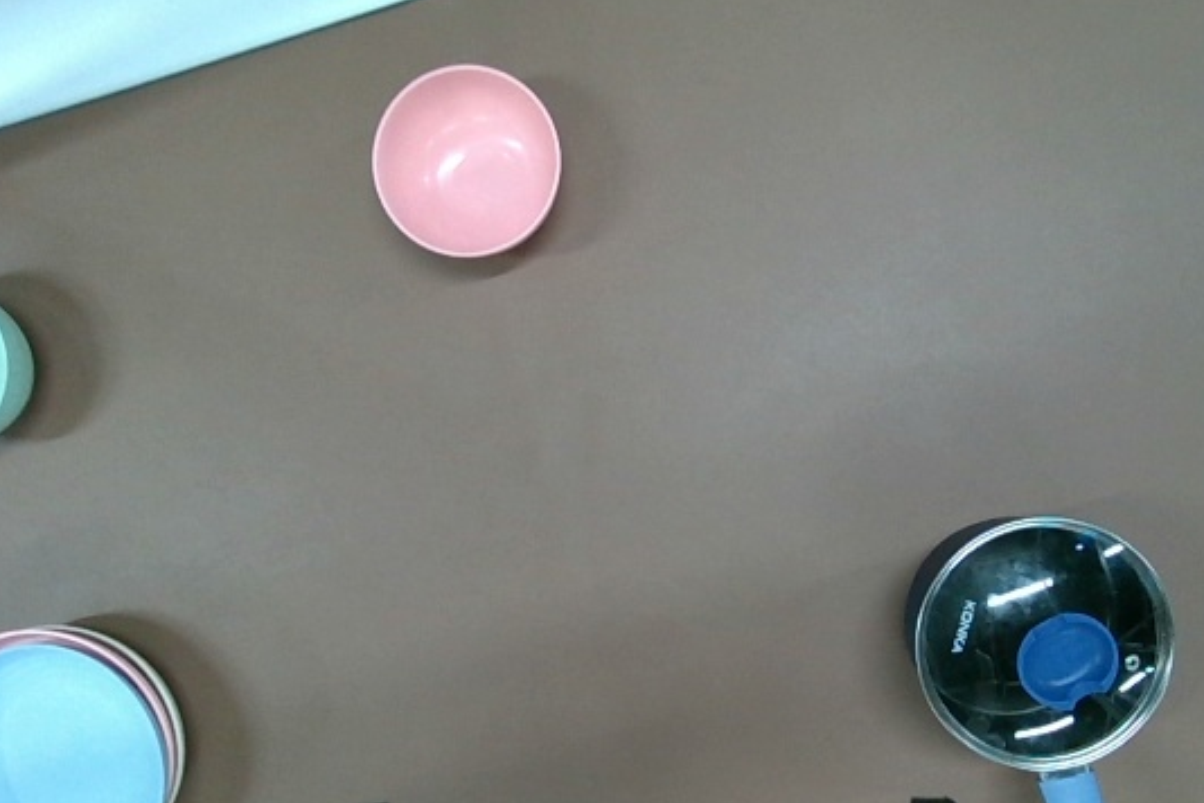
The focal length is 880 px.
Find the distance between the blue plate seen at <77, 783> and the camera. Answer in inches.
~27.1 inches
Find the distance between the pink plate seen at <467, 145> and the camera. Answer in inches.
~26.0 inches
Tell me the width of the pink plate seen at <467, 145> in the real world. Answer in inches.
~5.4 inches
